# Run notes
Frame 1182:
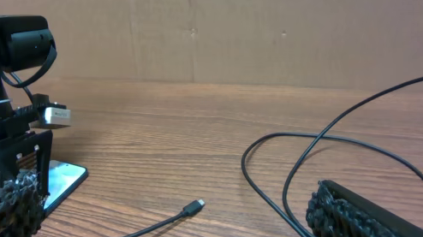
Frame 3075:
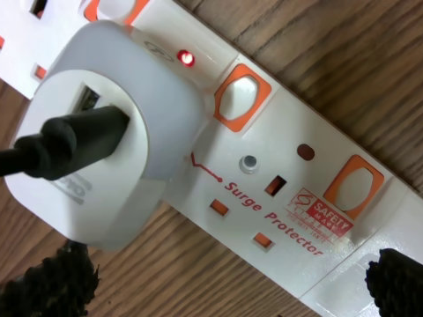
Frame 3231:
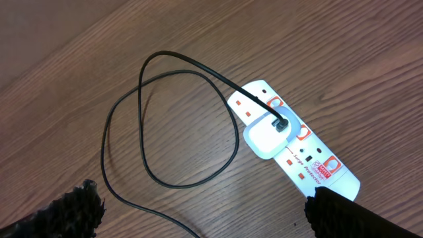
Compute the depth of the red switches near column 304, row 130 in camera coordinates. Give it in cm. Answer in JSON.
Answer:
{"value_cm": 29}
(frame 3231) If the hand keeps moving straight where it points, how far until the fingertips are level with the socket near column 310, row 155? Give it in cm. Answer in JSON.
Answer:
{"value_cm": 16}
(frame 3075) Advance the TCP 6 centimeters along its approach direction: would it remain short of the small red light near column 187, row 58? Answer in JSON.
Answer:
{"value": false}
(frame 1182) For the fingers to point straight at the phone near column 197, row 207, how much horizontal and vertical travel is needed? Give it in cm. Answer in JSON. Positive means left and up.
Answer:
{"left_cm": -2, "up_cm": -18}
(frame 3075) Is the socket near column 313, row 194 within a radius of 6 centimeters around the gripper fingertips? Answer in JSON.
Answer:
{"value": true}
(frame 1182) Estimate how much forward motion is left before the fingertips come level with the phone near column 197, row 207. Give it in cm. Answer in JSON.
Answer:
{"value_cm": 16}
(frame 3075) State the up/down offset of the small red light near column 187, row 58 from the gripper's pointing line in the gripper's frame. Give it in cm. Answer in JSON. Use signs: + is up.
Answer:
{"up_cm": 6}
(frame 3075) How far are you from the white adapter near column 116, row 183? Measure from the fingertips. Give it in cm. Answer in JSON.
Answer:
{"value_cm": 5}
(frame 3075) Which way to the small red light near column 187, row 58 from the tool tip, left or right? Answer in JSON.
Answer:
{"value": "left"}
